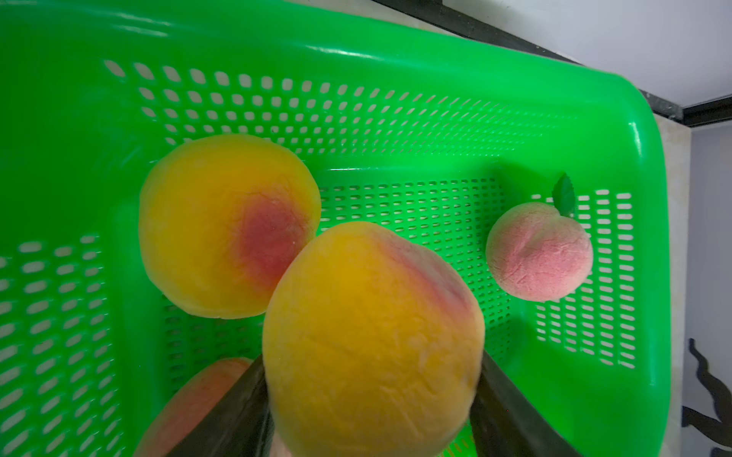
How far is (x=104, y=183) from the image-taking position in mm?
103

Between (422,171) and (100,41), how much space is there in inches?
6.95

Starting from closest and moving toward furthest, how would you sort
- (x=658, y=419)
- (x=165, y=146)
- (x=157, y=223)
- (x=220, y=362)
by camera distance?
(x=157, y=223) < (x=165, y=146) < (x=220, y=362) < (x=658, y=419)

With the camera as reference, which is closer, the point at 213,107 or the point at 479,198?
the point at 213,107

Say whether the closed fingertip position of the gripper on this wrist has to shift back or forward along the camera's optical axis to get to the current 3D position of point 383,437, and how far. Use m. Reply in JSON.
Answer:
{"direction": "back", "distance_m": 0.033}

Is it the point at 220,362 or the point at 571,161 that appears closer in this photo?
the point at 220,362

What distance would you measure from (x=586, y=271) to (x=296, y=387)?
209 millimetres

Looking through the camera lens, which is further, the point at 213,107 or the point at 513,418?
the point at 213,107

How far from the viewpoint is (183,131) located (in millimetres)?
106

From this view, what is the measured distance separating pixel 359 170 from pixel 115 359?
0.515ft

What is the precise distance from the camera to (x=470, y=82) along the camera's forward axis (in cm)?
11.0

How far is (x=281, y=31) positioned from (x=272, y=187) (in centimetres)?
4.8

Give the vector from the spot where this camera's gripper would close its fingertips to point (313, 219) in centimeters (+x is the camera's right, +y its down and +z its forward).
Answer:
(-2.4, -5.1, 1.4)

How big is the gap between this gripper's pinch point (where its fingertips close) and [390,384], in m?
0.033

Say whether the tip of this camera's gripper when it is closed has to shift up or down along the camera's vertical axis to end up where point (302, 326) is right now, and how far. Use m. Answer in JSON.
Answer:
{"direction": "up", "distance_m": 0.023}

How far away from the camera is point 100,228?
0.350ft

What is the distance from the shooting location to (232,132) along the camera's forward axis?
0.112 metres

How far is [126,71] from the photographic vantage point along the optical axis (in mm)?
75

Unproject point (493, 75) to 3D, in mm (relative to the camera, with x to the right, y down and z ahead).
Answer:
(53, -58, 110)

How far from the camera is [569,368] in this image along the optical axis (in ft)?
0.782

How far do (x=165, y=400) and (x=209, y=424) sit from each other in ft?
0.364

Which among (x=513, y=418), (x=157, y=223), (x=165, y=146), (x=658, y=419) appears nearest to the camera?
(x=513, y=418)

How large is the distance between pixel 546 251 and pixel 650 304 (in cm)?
9.5

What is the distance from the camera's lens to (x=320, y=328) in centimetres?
6.9

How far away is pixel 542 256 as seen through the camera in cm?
18.2

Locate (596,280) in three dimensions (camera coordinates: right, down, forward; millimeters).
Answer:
(194, 48, 218)

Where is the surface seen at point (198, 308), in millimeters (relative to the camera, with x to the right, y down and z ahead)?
(-65, 31, 97)
